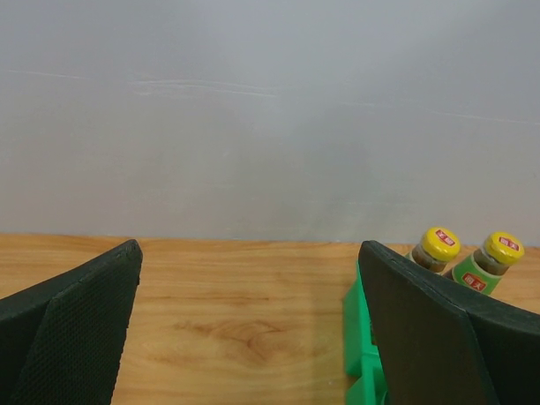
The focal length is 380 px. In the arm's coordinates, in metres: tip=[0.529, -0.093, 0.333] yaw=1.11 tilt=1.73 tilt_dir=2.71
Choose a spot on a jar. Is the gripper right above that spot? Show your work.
Jar: at (479, 272)
Where the gripper would land: below the picture
Error right in the picture ≈ 0.250 m
Error up in the picture ≈ 0.139 m
Picture right, in the arm's axes = (cos(yaw), sin(yaw)) = (cos(1.11), sin(1.11)) = (0.445, 0.896)
Picture up, in the arm's axes = (-sin(yaw), cos(yaw)) = (-0.896, 0.445)
Move = error right × picture right + error up × picture up = 0.250 × (0.445, 0.896) + 0.139 × (-0.896, 0.445) = (-0.013, 0.286) m
New position = tip + move = (0.529, -0.093) + (-0.013, 0.286) = (0.516, 0.193) m
Distance to move = √((-0.013)² + 0.286²) = 0.286 m
Lined up (within 0.02 m)? 0.286 ≥ 0.02, so no
